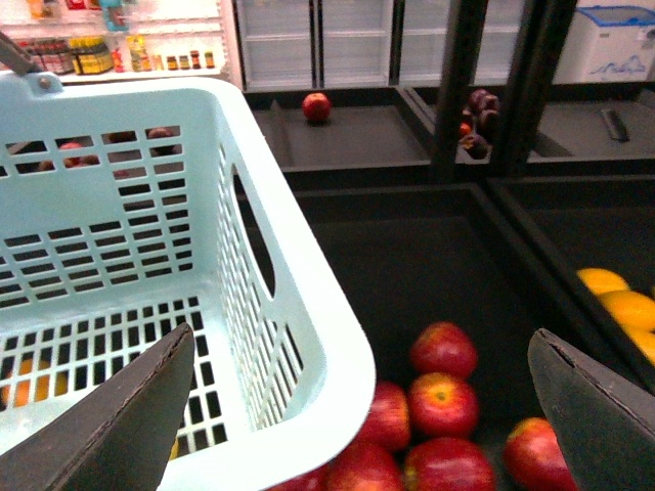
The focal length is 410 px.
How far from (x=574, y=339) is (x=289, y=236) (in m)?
0.500

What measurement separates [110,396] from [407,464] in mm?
377

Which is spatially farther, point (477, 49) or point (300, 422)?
point (477, 49)

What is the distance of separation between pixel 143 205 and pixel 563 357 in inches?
13.23

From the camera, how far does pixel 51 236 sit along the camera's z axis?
0.323m

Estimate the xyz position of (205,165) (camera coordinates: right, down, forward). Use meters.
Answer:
(-0.097, -0.067, 0.322)

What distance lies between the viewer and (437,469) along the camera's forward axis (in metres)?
0.366

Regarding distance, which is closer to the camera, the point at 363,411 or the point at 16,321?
the point at 363,411

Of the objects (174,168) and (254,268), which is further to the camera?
(174,168)

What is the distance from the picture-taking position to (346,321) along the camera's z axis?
6.37 inches

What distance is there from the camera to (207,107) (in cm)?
29.9

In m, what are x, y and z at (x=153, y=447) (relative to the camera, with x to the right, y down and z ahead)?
(-0.035, 0.039, 0.081)

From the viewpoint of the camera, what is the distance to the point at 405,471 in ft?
1.261

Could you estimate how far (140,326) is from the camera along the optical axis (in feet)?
1.184

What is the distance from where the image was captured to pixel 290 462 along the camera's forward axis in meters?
0.120

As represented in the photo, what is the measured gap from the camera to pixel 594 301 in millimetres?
559

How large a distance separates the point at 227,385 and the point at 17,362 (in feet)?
0.572

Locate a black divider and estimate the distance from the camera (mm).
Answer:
(532, 257), 675 mm
